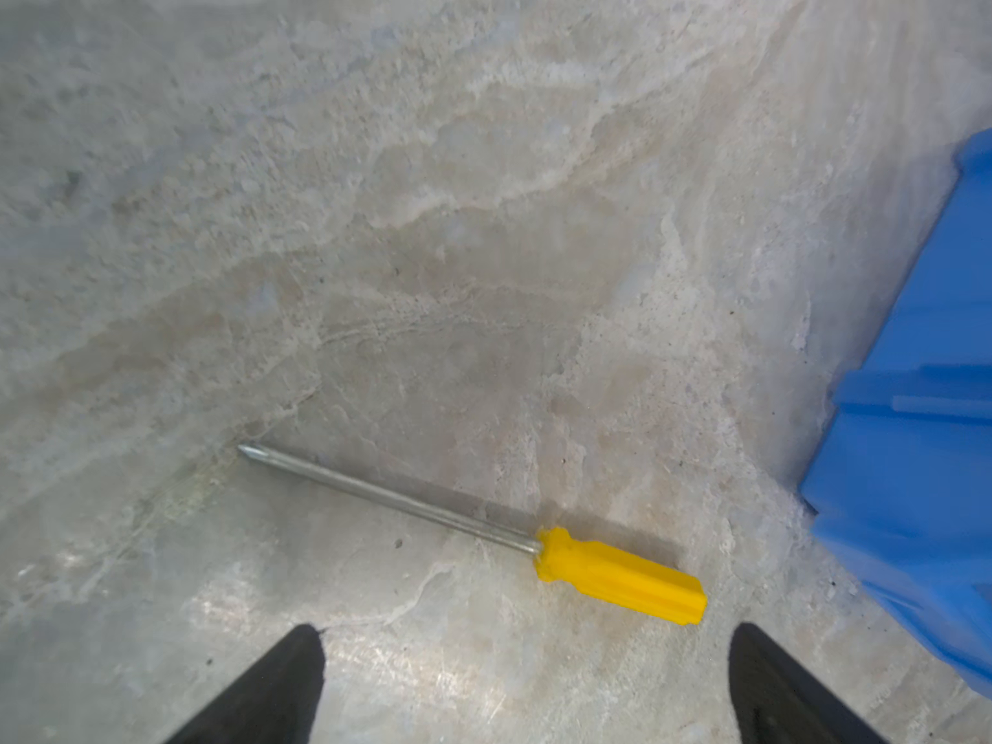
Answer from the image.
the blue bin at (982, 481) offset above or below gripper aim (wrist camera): Up: 3mm.
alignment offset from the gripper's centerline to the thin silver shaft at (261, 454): Left: 75mm and up: 18mm.
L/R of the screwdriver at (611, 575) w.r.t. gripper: Right.
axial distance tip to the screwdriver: 44mm.
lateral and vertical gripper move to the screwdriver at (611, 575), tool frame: Right: 28mm and down: 32mm.
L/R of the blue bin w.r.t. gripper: Right.
